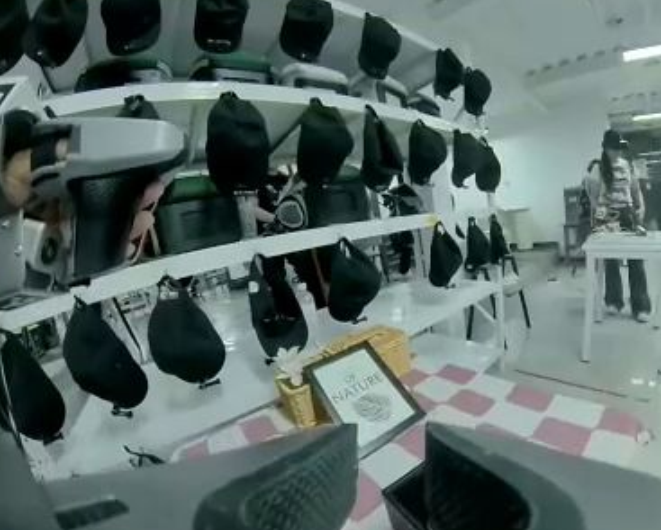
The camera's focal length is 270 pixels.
Q1. For the spot at pixel (469, 357) and the pen holder at (411, 529), which is farther from the camera?
[a] the pen holder at (411, 529) [b] the spot at pixel (469, 357)
A1. b

Q2. What's the z-distance of the spot at pixel (519, 228) from the camera?
[a] 8.5 feet [b] 17.3 feet [c] 12.2 feet
A2. c

Q3. Measure how much further back the spot at pixel (451, 182) is relative to the spot at pixel (155, 173).
[a] 3.3 feet [b] 10.7 feet [c] 19.3 feet [d] 5.9 feet
A3. a

Q4. Estimate the distance from the camera to the spot at pixel (571, 161).
[a] 14.5 feet [b] 9.8 feet
A4. b

Q5. what is distance of the spot at pixel (425, 255) to the camera
[a] 8.9 feet [b] 3.9 feet [c] 2.6 feet [d] 5.9 feet
A5. d

Q6. If you stretched a string from the spot at pixel (155, 173) straight to the pen holder at (411, 529), how long would it be?
[a] 2.0 feet [b] 0.6 feet [c] 1.1 feet
A6. c

Q7. Next, the distance between the spot at pixel (436, 312) and the spot at pixel (519, 228).
[a] 2.8 feet [b] 4.6 feet [c] 7.6 feet [d] 12.5 feet
A7. d

Q8. Find the depth of the spot at pixel (436, 312).
[a] 1.9 feet [b] 3.5 feet
A8. b

